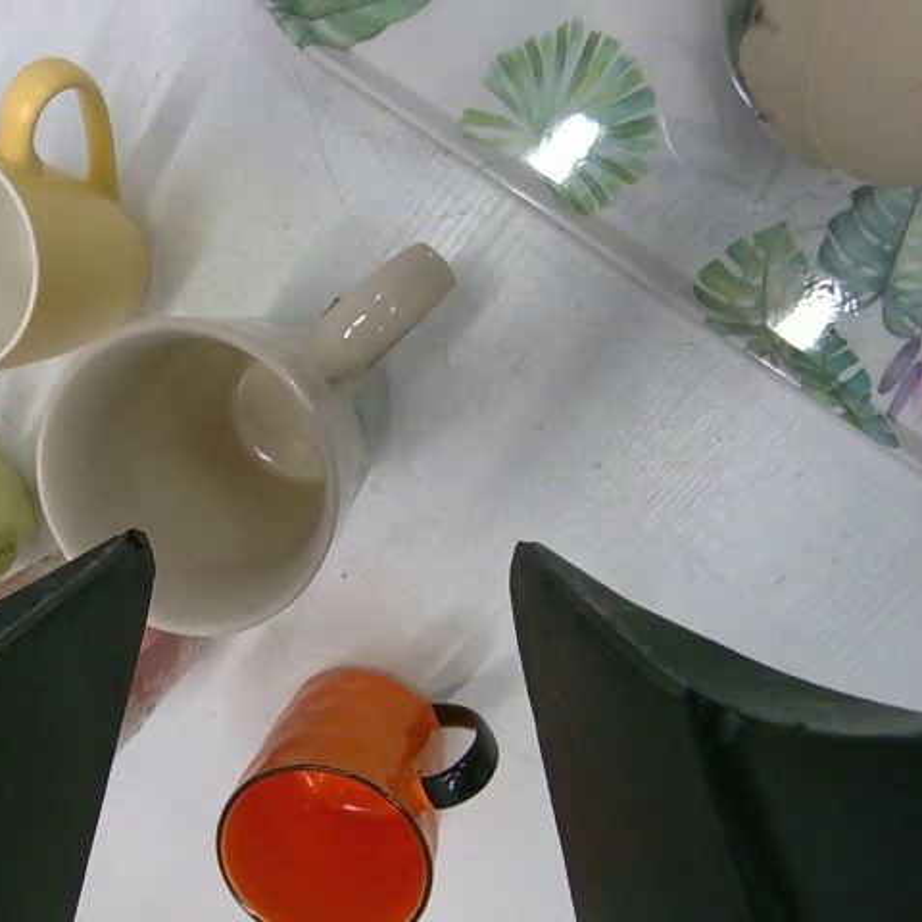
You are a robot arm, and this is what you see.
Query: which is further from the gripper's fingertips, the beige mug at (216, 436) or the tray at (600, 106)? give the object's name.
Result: the tray
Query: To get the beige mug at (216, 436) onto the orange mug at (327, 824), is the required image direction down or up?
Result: down
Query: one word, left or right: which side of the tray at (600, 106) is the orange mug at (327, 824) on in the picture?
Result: left
